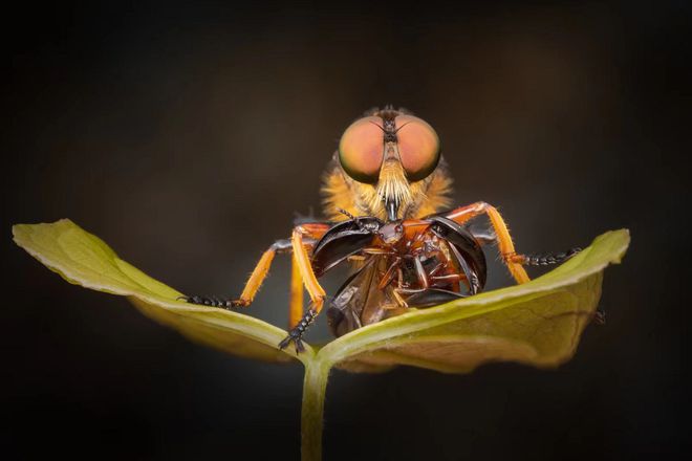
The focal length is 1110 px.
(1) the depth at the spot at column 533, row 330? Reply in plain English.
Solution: Estimated at 4 centimeters.
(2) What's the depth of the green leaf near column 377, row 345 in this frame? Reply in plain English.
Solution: 4 centimeters.
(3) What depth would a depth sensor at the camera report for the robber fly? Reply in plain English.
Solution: I'd say 5 centimeters.
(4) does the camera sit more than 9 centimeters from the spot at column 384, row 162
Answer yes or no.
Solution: no
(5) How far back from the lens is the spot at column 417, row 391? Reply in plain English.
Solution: I'd estimate 6 centimeters.
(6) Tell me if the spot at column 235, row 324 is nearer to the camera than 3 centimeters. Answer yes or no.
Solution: no
